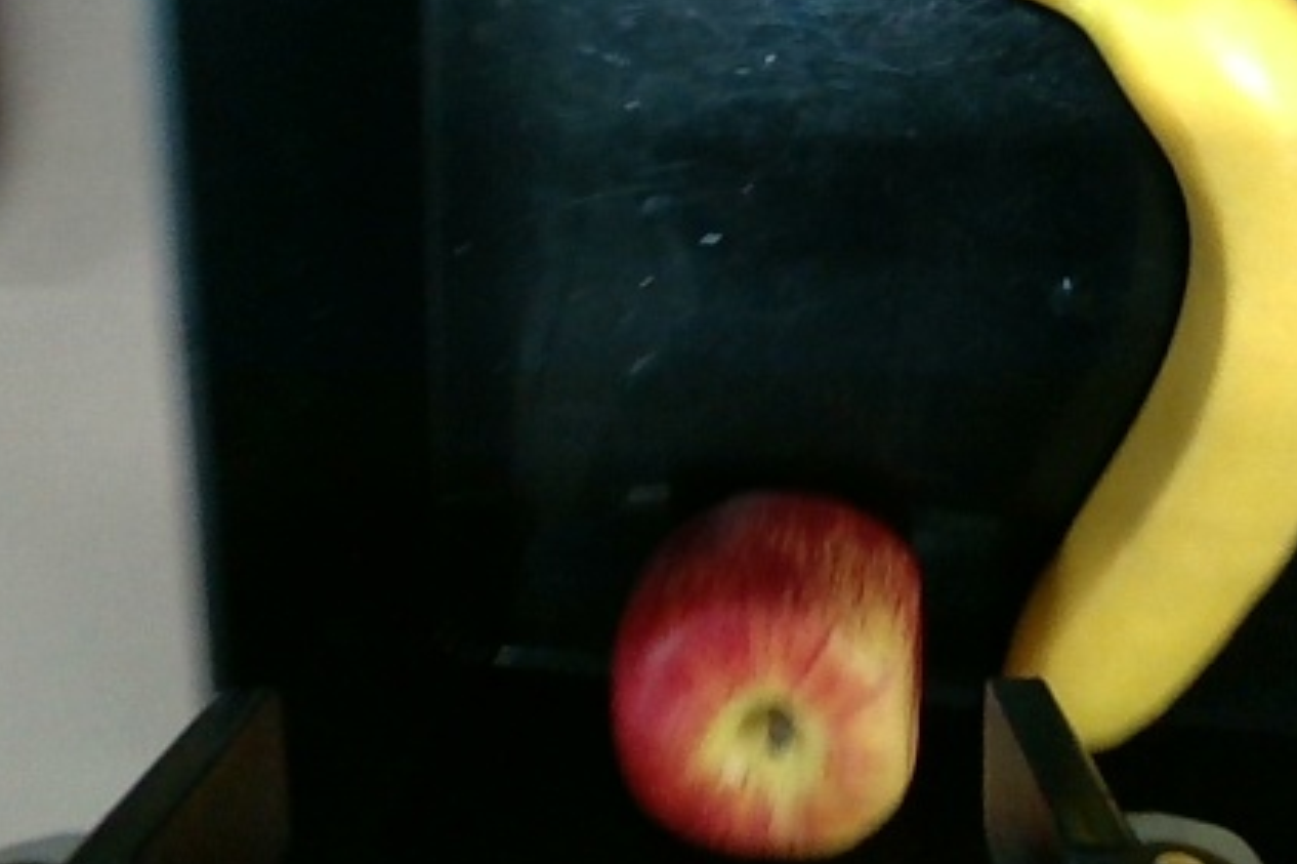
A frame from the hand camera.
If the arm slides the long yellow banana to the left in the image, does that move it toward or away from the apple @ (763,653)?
Toward.
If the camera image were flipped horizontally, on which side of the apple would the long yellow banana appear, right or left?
Left.
